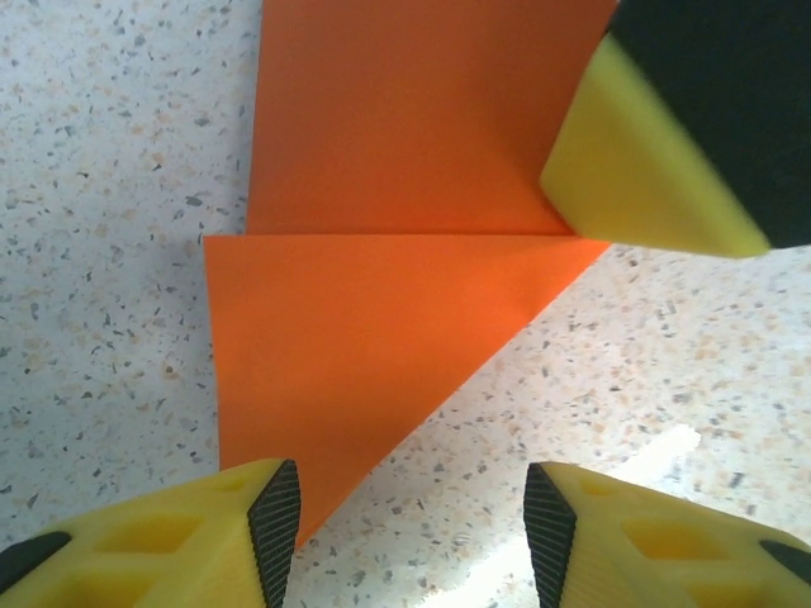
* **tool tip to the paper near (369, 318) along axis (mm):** 49
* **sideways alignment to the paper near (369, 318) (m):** left by 0.012
